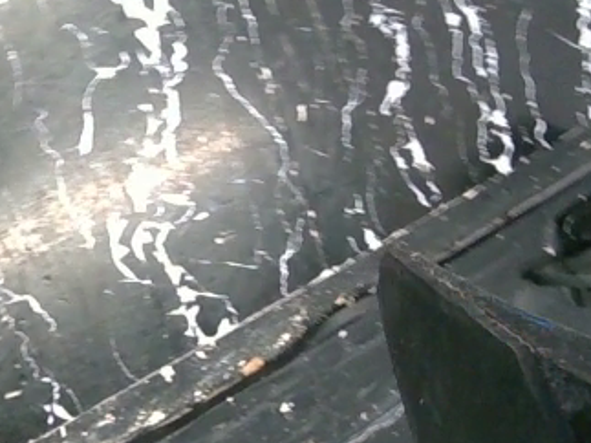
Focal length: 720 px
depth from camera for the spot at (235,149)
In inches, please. 14.4
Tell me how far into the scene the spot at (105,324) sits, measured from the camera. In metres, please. 0.342
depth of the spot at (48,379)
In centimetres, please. 33.1
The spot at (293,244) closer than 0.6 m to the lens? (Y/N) Y
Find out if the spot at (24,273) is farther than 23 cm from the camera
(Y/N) Y
